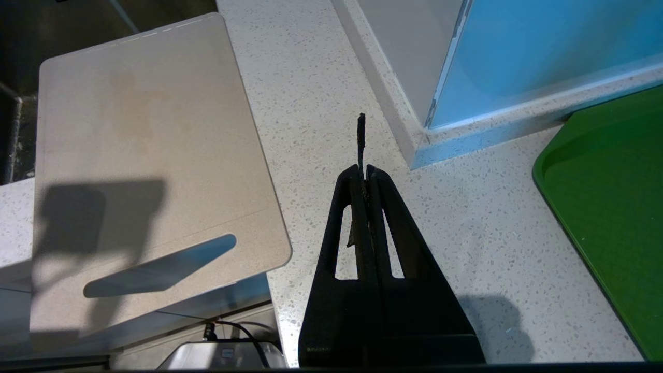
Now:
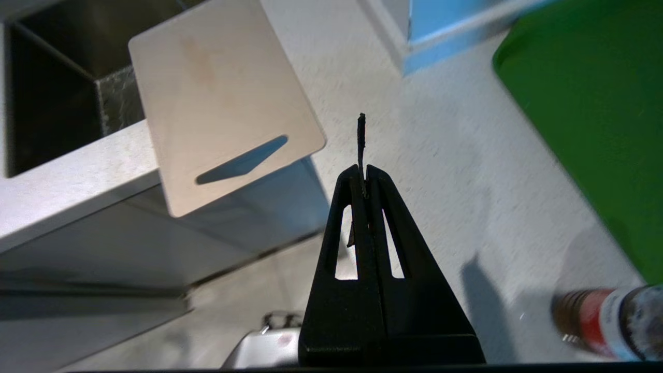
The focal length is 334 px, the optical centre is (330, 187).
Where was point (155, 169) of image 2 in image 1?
[25, 260]
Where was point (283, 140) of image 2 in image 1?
[229, 242]
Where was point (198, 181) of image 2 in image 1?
[87, 292]
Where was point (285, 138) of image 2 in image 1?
[232, 239]
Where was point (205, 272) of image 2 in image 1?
[132, 341]
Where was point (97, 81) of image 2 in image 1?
[19, 98]
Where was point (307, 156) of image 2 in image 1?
[261, 274]
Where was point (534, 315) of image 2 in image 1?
out of view
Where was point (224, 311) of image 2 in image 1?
out of view
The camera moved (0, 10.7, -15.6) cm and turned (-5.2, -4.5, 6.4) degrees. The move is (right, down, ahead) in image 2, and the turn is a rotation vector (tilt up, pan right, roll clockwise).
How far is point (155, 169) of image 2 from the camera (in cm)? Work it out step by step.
In image 1: (25, 260)
Lens distortion: small
Without the rotation = (25, 260) rotated by (5.2, 4.5, -6.4) degrees = (82, 255)
Shift in y = 255 - 169 = 86 px
Pixels from centre = 255 - 187 = 68 px
Depth = (focal length * move down - pixels from centre * move ahead) / shift = (334 * 10.7 - 68 * (-15.6)) / 86 = (3573.8 - (-1060.8)) / 86 = 4634.6 / 86 = 53.9 cm
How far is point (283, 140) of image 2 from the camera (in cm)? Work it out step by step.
In image 1: (229, 242)
Lens distortion: small
Without the rotation = (229, 242) rotated by (5.2, 4.5, -6.4) degrees = (263, 220)
Shift in y = 220 - 140 = 80 px
Pixels from centre = 220 - 187 = 33 px
Depth = (focal length * move down - pixels from centre * move ahead) / shift = (334 * 10.7 - 33 * (-15.6)) / 80 = (3573.8 - (-514.8)) / 80 = 4088.6 / 80 = 51.1 cm
